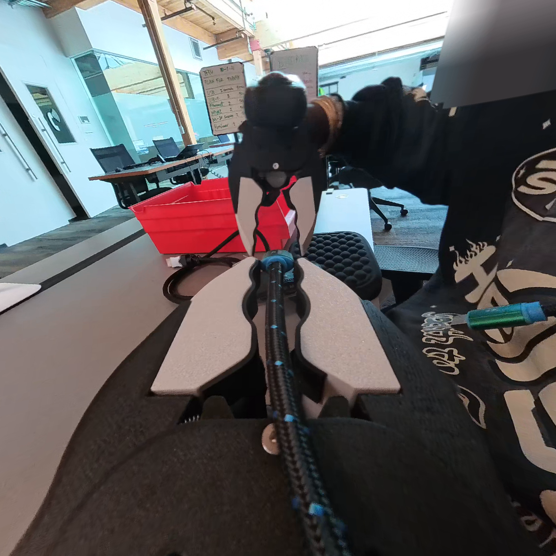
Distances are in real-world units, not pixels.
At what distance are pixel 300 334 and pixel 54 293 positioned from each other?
1.693 ft

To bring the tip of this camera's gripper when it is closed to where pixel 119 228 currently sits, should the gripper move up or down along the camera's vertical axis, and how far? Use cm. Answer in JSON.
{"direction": "up", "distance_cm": 13.8}

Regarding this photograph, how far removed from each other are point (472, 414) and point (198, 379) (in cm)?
16.7

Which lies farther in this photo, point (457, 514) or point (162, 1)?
point (162, 1)

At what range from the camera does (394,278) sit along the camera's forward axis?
418 millimetres

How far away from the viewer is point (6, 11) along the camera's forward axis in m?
3.337

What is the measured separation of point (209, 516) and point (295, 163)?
26.2 cm

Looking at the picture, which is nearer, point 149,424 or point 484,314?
point 149,424

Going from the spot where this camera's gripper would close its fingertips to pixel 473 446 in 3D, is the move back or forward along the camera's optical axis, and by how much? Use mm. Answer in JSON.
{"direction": "back", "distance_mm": 92}

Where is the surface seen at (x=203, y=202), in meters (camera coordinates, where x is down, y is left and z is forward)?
(-0.125, 0.124, 0.388)

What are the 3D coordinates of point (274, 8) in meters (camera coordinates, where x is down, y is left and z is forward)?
(-5.576, 0.063, 4.822)

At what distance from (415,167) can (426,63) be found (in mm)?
6703

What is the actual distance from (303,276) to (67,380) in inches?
11.06

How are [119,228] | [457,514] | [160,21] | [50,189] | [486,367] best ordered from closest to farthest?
[457,514] → [486,367] → [119,228] → [160,21] → [50,189]

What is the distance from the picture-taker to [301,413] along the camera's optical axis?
0.056 metres

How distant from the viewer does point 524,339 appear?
6.21 inches

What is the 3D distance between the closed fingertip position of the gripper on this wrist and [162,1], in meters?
7.200

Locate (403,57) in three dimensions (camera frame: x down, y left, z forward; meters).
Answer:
(-4.519, -2.582, 4.787)

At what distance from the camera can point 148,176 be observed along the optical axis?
2276mm

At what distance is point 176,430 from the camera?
5.1cm

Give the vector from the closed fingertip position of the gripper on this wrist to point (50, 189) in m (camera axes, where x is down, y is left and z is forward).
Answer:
(-1.467, 3.801, 3.750)

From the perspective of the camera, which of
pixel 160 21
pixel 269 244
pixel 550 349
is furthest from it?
pixel 160 21

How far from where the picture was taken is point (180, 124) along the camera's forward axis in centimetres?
413.6

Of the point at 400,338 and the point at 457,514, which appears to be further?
the point at 400,338

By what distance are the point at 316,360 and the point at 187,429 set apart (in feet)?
0.124

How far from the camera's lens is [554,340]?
0.443 feet

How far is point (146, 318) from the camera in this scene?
0.305 meters
